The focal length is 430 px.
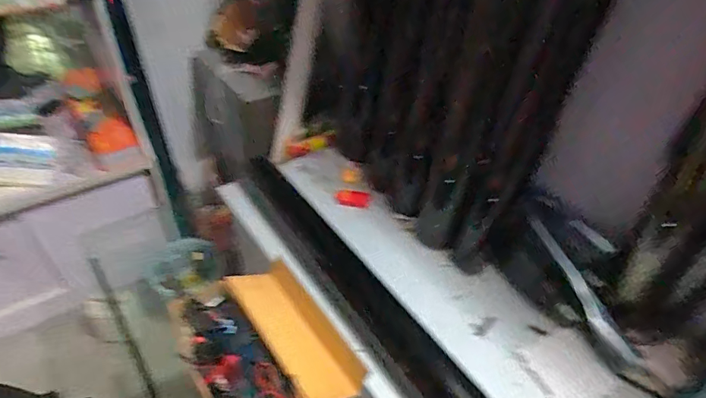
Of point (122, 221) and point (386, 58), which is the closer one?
point (386, 58)

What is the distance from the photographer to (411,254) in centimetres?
116.0

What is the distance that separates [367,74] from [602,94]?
0.71 meters

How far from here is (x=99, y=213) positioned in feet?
4.72

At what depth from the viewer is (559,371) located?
915mm

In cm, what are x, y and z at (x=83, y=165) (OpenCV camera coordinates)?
(-90.8, -11.1, 146.5)

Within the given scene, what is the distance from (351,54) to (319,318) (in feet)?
2.54

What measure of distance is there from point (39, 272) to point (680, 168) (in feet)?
6.09

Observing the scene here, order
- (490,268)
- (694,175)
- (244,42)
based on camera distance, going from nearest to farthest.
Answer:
1. (694,175)
2. (490,268)
3. (244,42)

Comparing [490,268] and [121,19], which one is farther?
[121,19]

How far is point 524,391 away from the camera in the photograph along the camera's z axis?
896mm

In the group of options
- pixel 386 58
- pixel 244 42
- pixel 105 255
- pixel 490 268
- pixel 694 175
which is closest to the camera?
pixel 694 175

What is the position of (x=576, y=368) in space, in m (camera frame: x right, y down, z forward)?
(0.470, 0.357, 0.912)

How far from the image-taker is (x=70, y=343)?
5.260 ft

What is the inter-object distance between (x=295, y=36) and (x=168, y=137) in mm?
736

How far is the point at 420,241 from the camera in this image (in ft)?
3.86

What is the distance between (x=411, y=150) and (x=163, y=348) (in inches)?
45.78

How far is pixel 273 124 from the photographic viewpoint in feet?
5.41

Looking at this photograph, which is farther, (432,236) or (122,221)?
(122,221)

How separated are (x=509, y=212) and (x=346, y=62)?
666 mm

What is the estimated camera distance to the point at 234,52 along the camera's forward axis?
1655 millimetres

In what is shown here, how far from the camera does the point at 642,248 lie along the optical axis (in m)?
0.89

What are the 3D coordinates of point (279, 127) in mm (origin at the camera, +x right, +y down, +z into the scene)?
(-272, -263, 1611)
